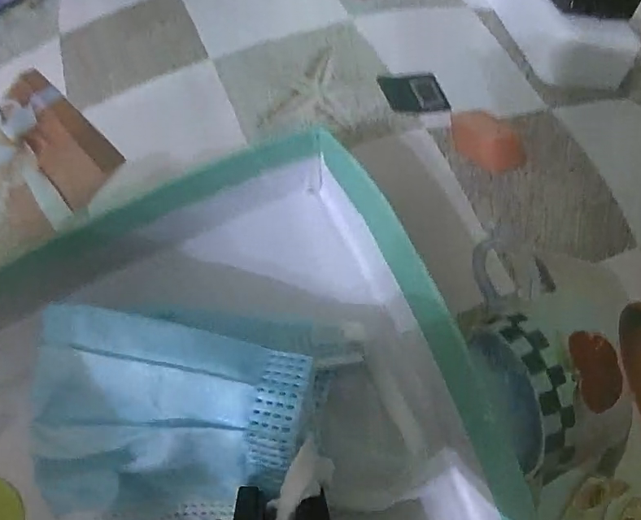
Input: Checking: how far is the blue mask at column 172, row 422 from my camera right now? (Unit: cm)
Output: 11.1
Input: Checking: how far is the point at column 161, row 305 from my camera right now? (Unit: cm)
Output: 14.8
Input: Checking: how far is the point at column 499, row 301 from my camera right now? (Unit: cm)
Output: 15.3
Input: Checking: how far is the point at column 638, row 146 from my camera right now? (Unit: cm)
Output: 18.6
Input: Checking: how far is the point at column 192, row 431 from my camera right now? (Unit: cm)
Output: 11.1
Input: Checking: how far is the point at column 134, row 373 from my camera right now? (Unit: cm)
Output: 11.5
